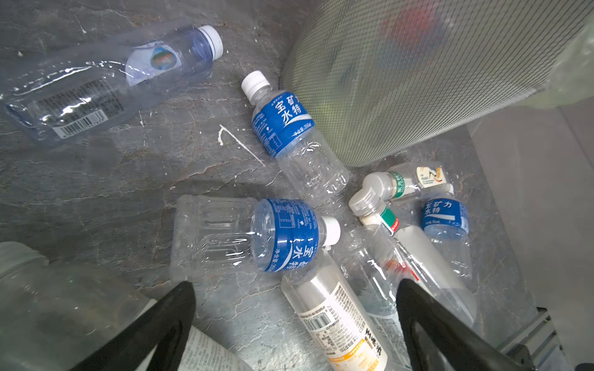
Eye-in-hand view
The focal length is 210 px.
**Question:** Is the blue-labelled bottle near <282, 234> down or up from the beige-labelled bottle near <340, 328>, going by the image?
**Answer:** up

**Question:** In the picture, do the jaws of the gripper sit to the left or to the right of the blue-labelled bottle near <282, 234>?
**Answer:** right

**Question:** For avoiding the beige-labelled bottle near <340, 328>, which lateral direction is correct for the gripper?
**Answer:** left

